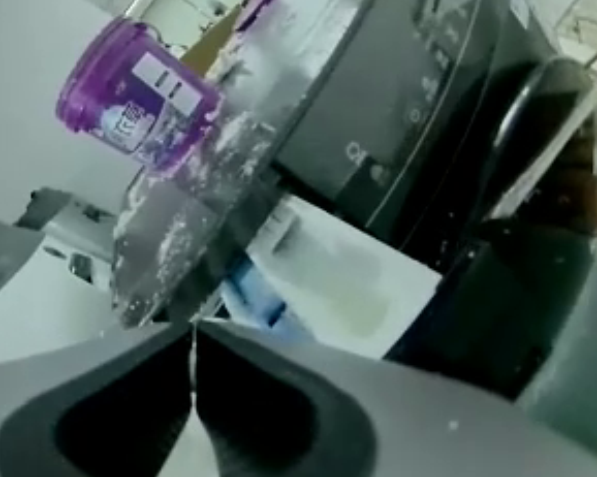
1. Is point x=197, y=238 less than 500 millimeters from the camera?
yes
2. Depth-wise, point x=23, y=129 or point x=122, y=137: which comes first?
point x=122, y=137
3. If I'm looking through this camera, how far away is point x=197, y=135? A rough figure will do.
about 325 millimeters
